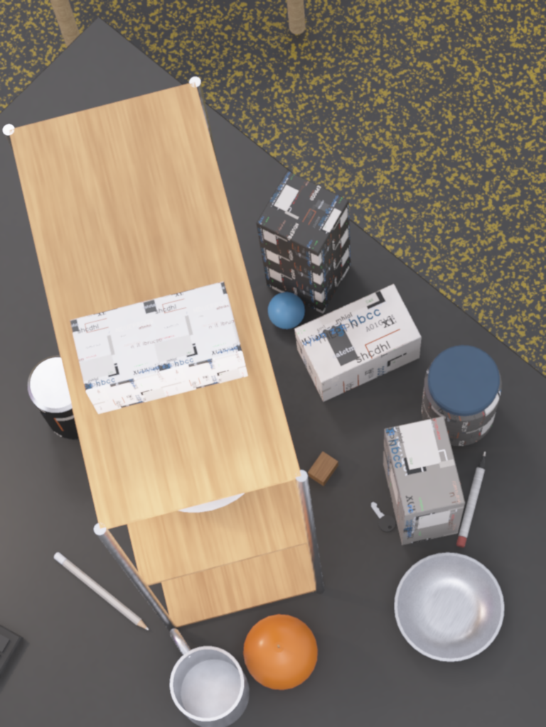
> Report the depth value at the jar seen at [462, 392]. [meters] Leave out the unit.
1.82
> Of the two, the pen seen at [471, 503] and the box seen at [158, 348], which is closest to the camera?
box
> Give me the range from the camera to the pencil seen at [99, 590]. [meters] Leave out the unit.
1.90
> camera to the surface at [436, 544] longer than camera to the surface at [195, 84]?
yes
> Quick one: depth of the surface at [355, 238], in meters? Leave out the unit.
2.02
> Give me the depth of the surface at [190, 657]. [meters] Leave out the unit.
1.82
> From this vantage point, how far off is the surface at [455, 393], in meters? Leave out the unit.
1.82
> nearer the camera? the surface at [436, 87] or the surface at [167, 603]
surface at [167, 603]
